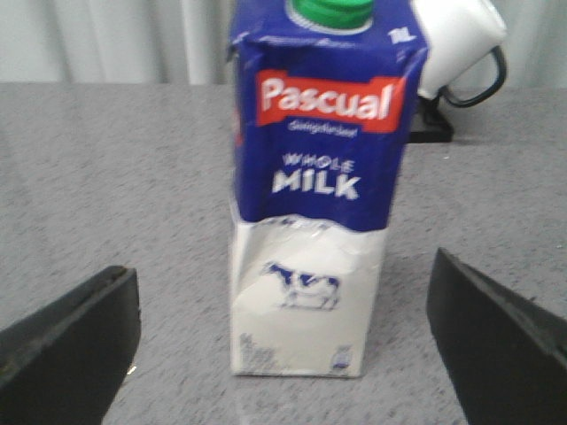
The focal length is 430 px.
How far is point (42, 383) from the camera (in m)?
0.06
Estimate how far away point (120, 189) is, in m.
0.41
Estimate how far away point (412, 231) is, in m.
0.36
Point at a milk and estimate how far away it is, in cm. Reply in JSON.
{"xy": [325, 95], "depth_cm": 16.0}
